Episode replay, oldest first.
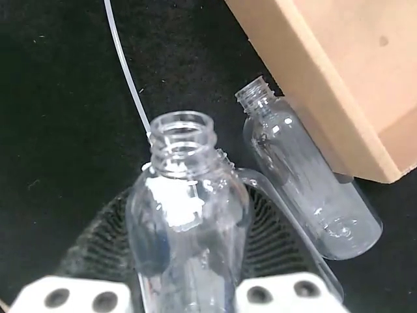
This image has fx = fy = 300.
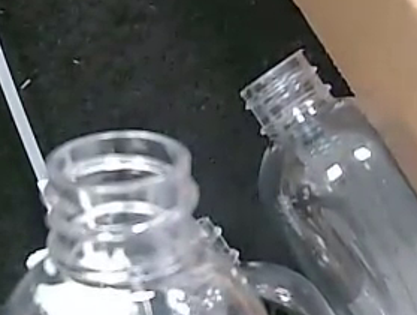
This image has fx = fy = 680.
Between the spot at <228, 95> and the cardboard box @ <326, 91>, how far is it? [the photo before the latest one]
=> roughly 2.6 inches
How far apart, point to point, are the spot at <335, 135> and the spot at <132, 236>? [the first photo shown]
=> roughly 4.4 inches
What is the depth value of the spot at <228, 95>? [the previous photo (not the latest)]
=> roughly 7.3 inches
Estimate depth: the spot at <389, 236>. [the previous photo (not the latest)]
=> roughly 8.1 inches
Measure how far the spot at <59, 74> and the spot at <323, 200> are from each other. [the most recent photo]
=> roughly 3.0 inches
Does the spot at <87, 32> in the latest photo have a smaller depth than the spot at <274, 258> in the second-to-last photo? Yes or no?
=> no
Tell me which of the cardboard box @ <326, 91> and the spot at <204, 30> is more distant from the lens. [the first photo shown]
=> the spot at <204, 30>
